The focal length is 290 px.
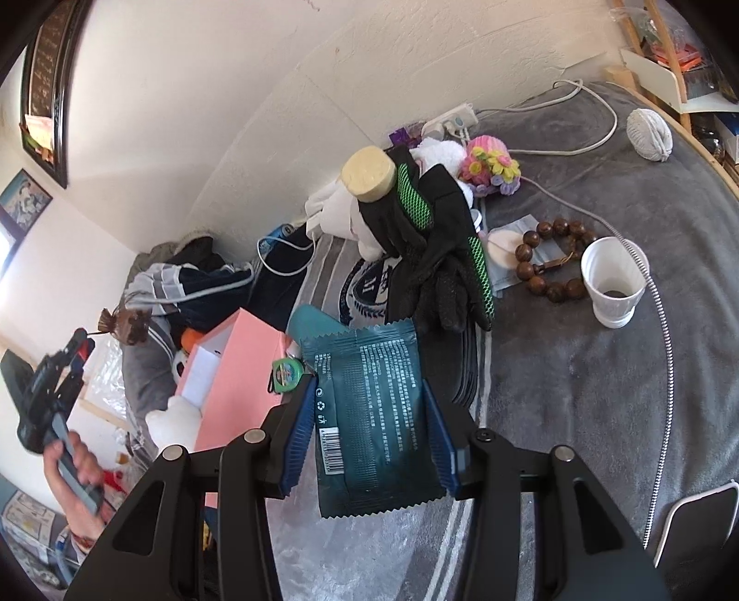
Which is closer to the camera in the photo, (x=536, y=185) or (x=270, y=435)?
(x=270, y=435)

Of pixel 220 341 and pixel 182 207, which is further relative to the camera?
pixel 182 207

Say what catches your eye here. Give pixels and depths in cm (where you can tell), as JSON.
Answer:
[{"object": "dark teal foil packet", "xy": [371, 416], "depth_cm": 10.8}, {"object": "pink box", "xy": [236, 370], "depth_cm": 42.0}, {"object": "grey blanket", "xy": [578, 393], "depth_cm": 17.3}, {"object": "white paper cup", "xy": [612, 283]}]

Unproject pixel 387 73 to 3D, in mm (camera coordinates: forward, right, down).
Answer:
(463, 47, -503)

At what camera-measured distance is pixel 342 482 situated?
9.8 cm

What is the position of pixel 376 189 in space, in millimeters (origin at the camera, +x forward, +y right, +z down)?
(352, 14, -152)

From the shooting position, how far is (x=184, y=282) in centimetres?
62.8

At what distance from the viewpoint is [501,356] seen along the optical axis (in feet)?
0.796

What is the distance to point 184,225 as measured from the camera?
1.015m

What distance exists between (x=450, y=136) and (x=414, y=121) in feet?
0.403

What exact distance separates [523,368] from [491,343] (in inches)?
1.76

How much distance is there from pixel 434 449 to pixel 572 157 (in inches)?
15.65

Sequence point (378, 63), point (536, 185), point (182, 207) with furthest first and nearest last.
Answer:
point (182, 207), point (378, 63), point (536, 185)

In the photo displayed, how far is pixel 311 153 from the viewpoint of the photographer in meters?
0.681

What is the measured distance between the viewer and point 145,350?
609 millimetres

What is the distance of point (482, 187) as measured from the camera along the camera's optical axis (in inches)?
12.57

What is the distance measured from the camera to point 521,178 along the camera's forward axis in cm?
32.5

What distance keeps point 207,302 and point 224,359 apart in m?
0.336
